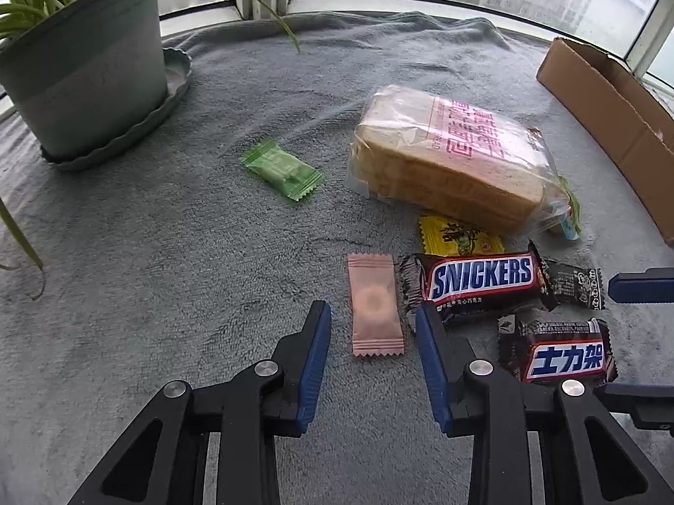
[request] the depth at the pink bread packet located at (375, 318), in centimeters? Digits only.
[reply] 12.8
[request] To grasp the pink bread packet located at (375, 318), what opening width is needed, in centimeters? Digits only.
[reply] 1.9
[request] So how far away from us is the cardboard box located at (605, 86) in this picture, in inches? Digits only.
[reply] 8.5
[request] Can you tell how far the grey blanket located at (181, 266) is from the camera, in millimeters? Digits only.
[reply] 127
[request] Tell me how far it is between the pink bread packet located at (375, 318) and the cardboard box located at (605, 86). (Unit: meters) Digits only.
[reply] 0.301
